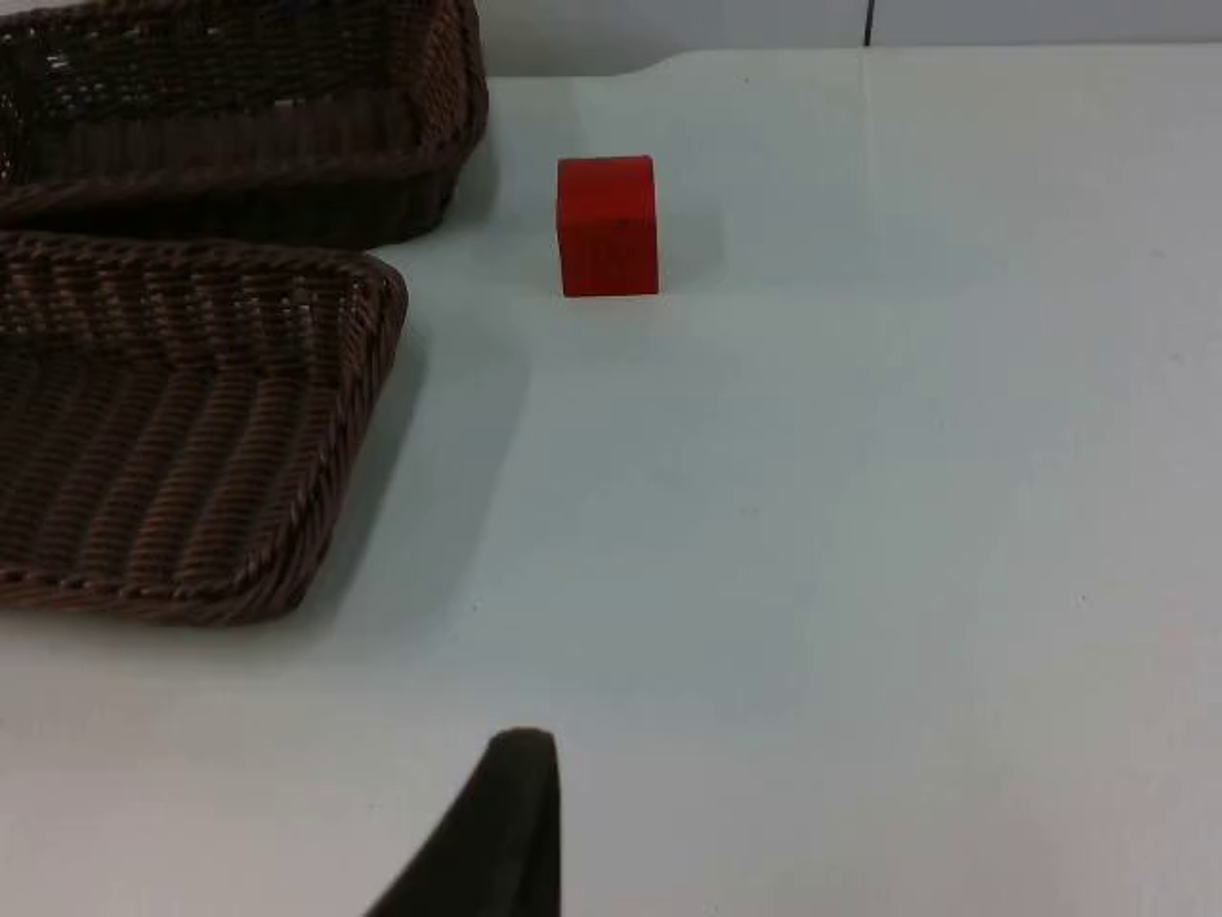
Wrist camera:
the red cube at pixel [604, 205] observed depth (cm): 55.9
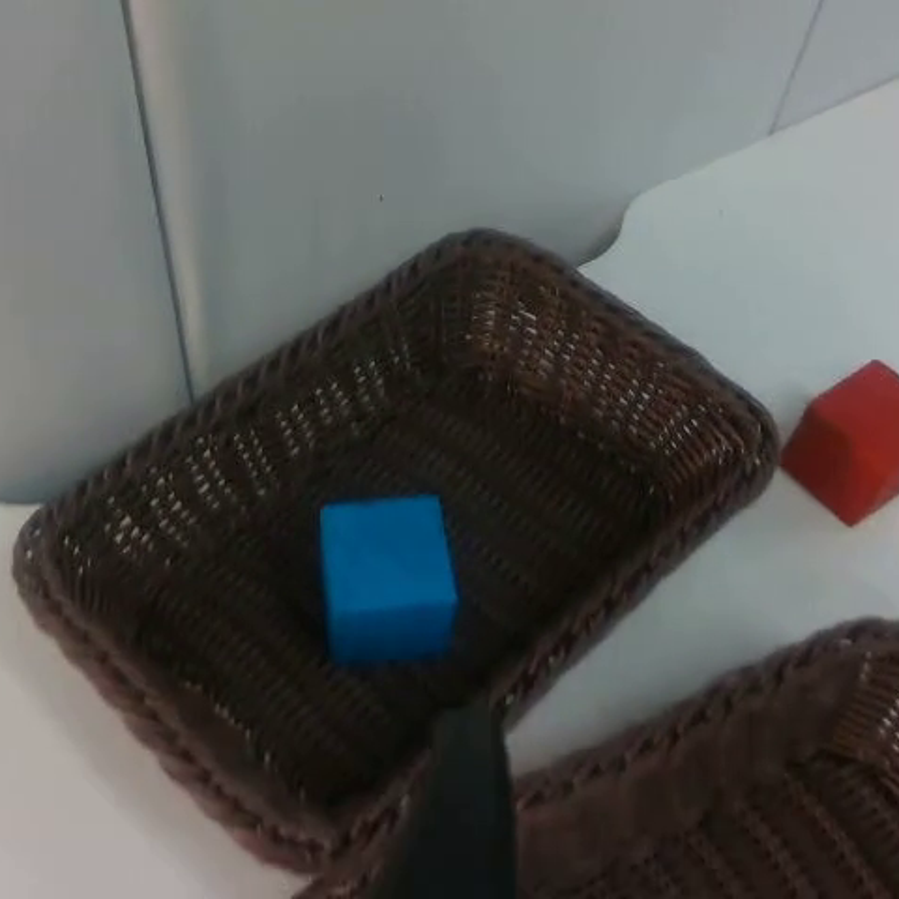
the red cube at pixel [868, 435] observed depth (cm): 52.6
